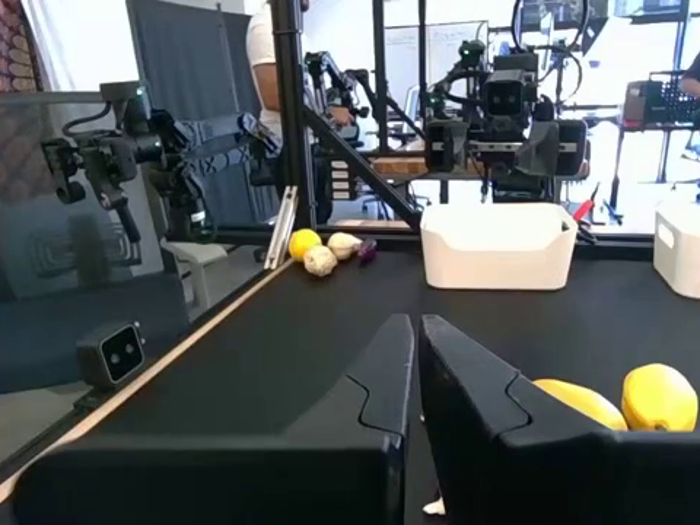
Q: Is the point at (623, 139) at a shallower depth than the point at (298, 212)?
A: no
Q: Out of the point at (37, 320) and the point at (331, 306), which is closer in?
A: the point at (331, 306)
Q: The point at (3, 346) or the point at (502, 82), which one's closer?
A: the point at (502, 82)
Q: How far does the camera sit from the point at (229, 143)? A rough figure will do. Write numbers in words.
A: one hundred thirteen centimetres
